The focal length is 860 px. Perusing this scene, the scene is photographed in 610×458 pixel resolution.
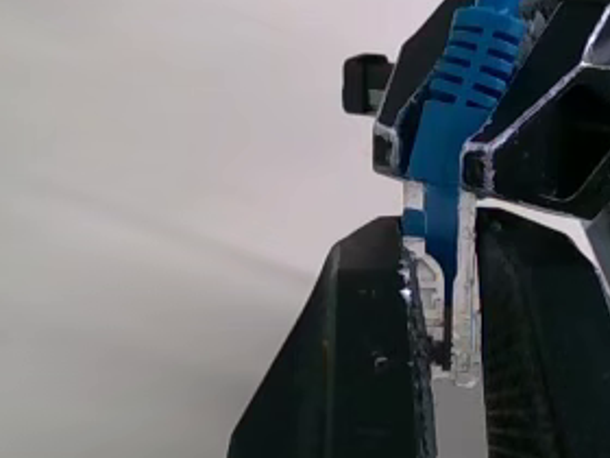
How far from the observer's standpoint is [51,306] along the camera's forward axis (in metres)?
0.248

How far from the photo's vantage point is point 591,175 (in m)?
0.122

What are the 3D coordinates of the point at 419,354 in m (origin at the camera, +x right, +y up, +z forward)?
(0.010, -0.010, 0.073)

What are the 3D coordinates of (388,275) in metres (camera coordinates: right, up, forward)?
(0.008, -0.004, 0.079)

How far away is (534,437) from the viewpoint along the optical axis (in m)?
0.065

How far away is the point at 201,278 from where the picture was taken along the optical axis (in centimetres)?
28.2

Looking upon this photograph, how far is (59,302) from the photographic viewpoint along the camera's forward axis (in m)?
0.251

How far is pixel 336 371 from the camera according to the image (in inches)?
2.72

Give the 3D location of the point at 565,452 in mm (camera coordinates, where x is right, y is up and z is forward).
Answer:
(19, -16, 62)

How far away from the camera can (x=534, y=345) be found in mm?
70

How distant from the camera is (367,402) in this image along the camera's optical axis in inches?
2.61

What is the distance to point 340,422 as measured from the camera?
65 mm
